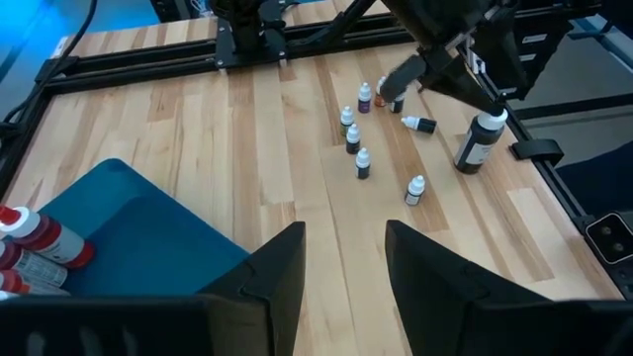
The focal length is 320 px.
Any idea how far point <316, 190> is from point <106, 171> in millimetres? Roughly is fine. Answer in JSON.
=> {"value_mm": 256}
Any idea how far point <589, 121> is from point <133, 240> in millimetres? Roughly is fine. Answer in JSON.
=> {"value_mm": 1979}
Any idea how far point <542, 256> is from point <239, 186> in millimetres? Roughly is fine. Answer in JSON.
=> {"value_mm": 369}
Tell me the distance from the viewpoint to point <316, 190>. (Unit: millimetres) Roughly is fine. Answer in JSON.
=> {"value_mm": 418}
How far into the scene is point <589, 121>, counting from the camera in millimetres? Roughly is fine. Answer in JSON.
=> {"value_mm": 1554}
